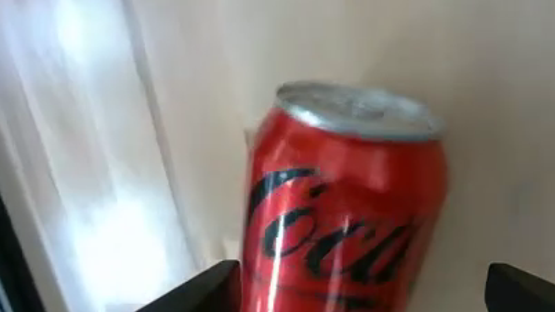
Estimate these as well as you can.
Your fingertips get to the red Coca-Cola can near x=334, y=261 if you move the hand 0.3 inches left, 0.1 inches up and 0.2 inches forward.
